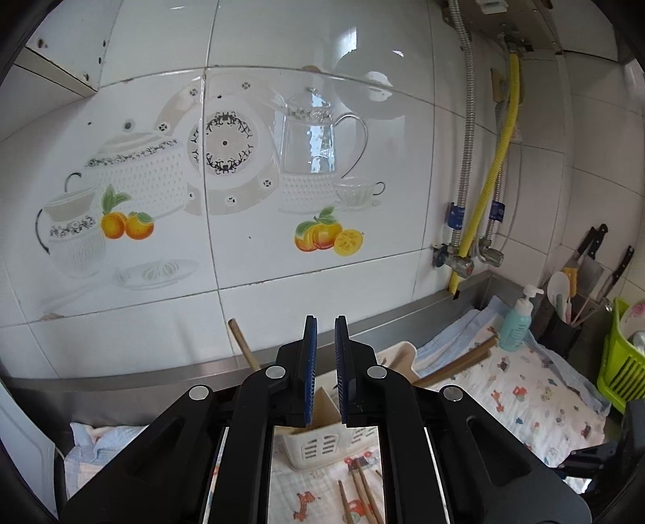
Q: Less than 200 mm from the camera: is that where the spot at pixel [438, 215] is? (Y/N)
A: N
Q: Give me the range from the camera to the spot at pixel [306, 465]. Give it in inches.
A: 9.5 in
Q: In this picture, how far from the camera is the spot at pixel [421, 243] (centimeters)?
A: 40.4 cm
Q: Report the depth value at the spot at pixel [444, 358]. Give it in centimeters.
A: 44.9 cm
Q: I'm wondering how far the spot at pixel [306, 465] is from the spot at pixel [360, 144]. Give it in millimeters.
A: 421 mm
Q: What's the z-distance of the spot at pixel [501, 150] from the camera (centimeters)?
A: 31.6 cm
